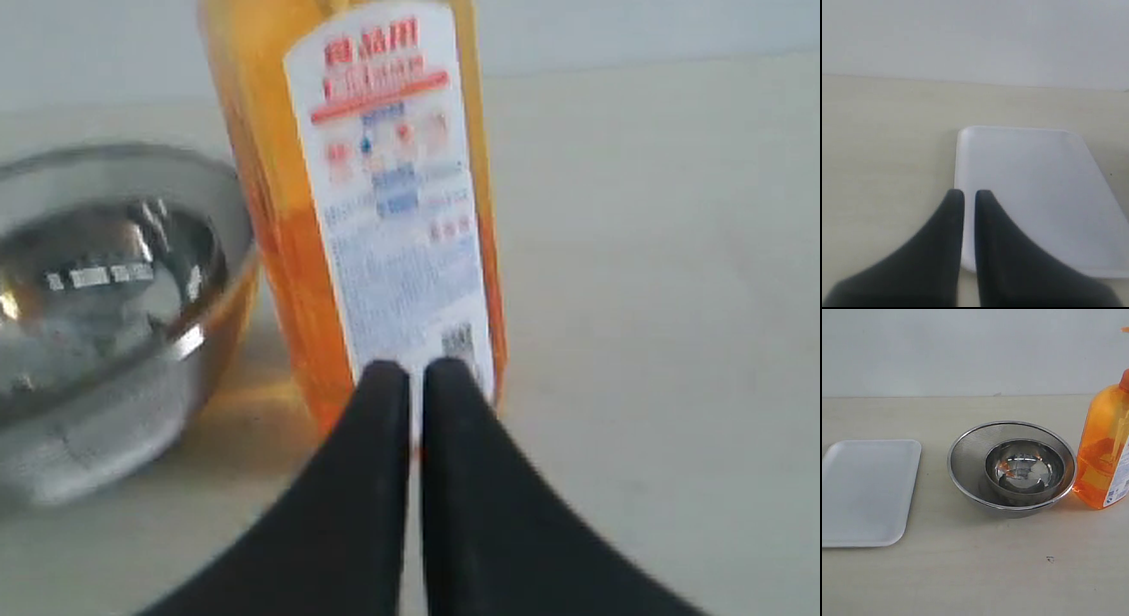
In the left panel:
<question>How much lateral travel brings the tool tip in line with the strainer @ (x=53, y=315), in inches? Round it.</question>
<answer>Left: 7 in.</answer>
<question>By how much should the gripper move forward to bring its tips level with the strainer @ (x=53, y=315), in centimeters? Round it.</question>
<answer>Around 27 cm.</answer>
